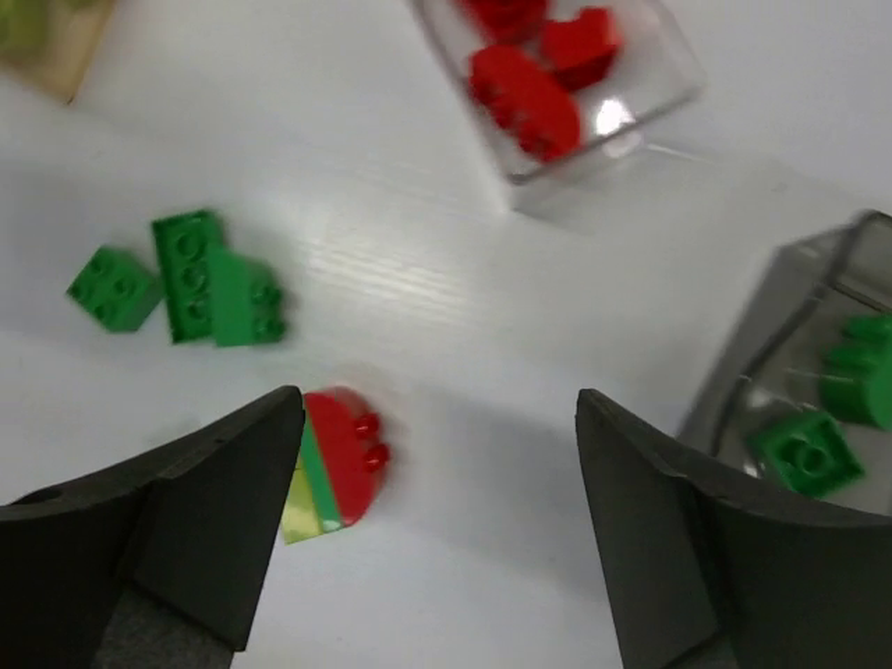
side offset the green brick seen at (187, 236): 13 centimetres left
gripper advance to level with the green brick seen at (187, 236): 13 centimetres
tool tip to the green lego seen at (113, 289) along axis: 10 centimetres
the green lego seen at (113, 289) sideways distance from gripper: 16 centimetres left
